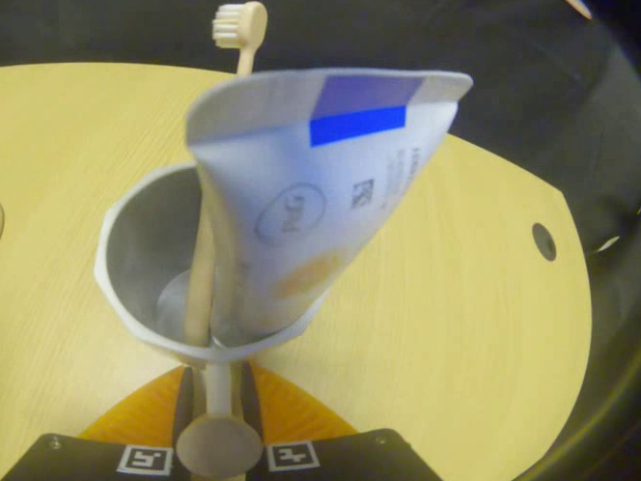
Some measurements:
Input: is the camera less than 50 cm away from the wooden desk at pixel (x=445, y=336)
A) Yes
B) No
Output: A
Input: What's the range from the camera to the spot at pixel (x=365, y=402)?
A) 16.7 cm
B) 36.3 cm
Output: A
Input: Checking: how far is the spot at pixel (x=420, y=409) from my camera right now?
A) 4.8 cm
B) 2.5 cm
C) 17.3 cm
D) 9.1 cm
Output: C
Input: Is the spot at pixel (x=415, y=385) further back in the scene than the spot at pixel (x=28, y=67)?
A) Yes
B) No
Output: B
Input: is the spot at pixel (x=262, y=432) further away than 20 cm from cam
A) Yes
B) No
Output: B
